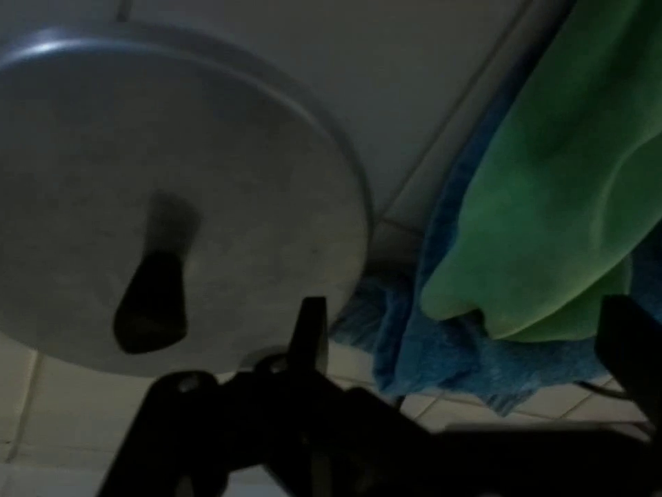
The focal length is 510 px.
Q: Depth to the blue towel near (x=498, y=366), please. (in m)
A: The camera is 0.209 m from the blue towel near (x=498, y=366).
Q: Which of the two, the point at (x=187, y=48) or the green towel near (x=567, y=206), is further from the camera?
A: The green towel near (x=567, y=206) is the farther one.
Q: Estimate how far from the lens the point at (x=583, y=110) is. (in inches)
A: I'd say 6.4 in.
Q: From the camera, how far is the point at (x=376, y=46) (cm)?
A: Estimated at 16.8 cm.
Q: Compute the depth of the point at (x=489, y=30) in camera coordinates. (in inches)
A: Depth: 6.6 in.
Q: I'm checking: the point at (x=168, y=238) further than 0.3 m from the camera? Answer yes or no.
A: no
